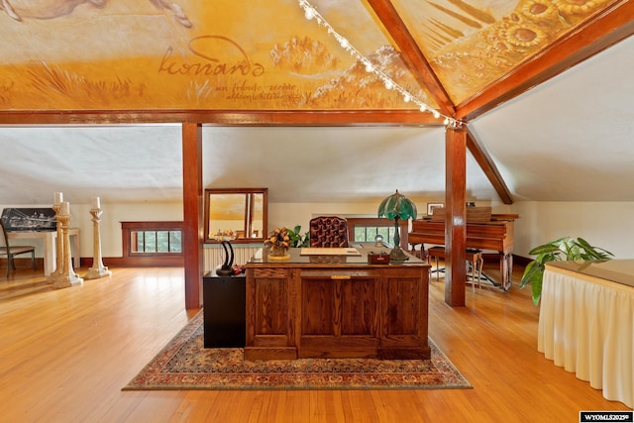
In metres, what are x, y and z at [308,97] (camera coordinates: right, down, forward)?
(-0.10, -1.40, 3.98)

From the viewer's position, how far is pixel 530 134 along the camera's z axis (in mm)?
4004

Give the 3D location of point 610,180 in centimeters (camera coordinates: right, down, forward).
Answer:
(379, -40, 419)

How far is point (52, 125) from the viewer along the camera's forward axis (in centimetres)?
416

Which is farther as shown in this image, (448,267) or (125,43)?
(448,267)

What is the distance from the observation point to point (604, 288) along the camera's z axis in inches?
88.4

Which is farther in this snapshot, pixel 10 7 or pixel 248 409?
pixel 10 7

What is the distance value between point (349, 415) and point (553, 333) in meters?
1.93

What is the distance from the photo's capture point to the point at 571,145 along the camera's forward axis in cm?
380

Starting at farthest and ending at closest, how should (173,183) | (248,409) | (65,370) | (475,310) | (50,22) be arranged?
1. (173,183)
2. (475,310)
3. (50,22)
4. (65,370)
5. (248,409)

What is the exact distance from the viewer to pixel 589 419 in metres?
2.04

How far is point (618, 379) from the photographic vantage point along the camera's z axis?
213cm

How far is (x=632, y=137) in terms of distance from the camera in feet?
10.5

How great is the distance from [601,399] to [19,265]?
9166mm

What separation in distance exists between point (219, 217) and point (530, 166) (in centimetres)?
519

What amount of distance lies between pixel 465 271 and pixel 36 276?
23.6ft

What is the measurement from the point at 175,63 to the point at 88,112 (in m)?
1.42

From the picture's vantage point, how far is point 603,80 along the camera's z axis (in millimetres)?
2711

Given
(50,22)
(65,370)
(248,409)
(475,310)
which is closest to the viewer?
(248,409)

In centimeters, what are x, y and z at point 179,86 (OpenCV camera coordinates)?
(-162, -147, 383)

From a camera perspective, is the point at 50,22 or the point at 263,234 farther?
the point at 263,234

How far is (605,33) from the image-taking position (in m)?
2.13

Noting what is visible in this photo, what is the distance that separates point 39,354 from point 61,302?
1.77m
